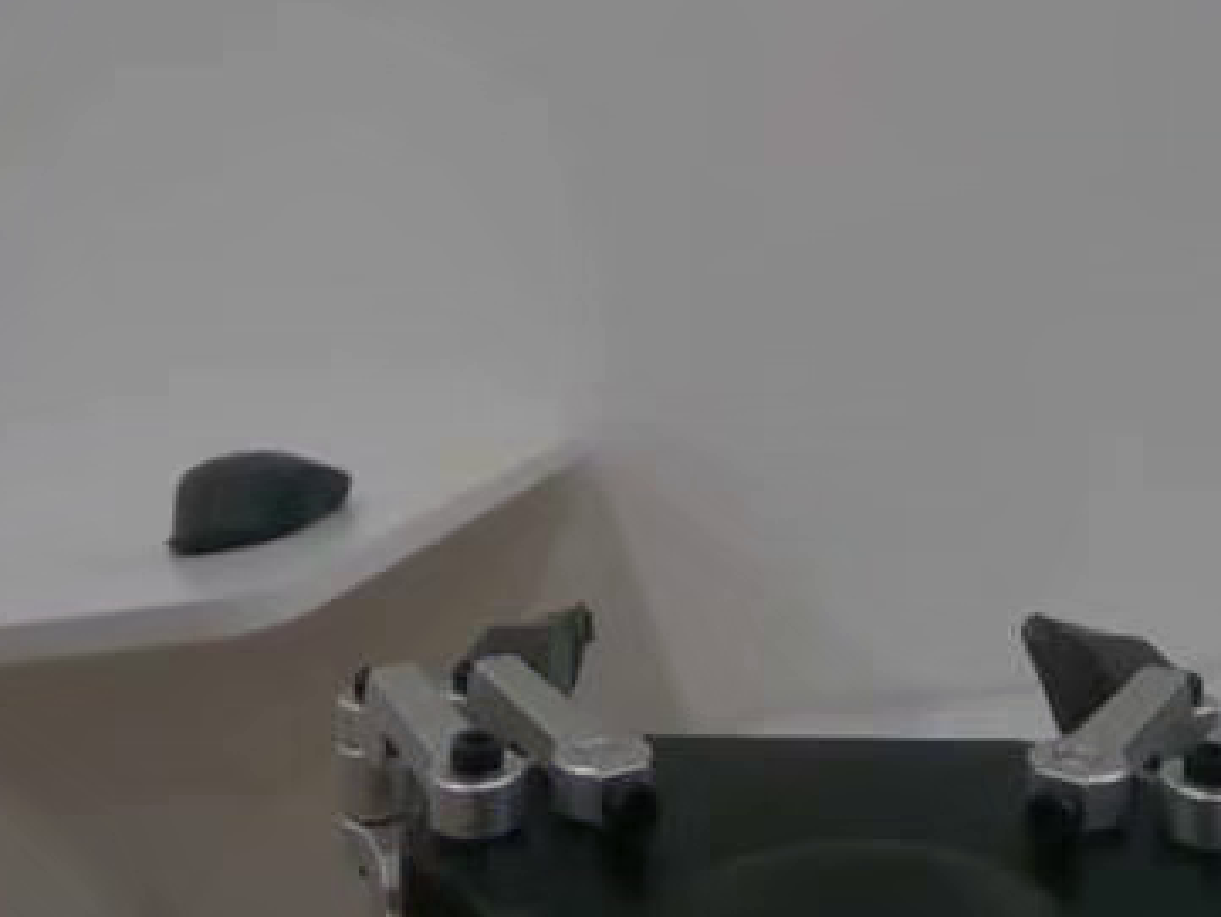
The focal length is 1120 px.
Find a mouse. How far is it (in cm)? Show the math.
Location: (255, 495)
Edges: (175, 511), (348, 482)
Span in pixels = √((348 - 175)² + (511 - 482)²) = 175 px
Actual span ≈ 8.2 cm
Depth = focal length × actual span / span in pixels = 1120 × 8.2 / 175 = 52.5 cm
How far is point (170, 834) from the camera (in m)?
0.826
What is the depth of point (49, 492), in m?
0.793
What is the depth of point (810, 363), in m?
0.705
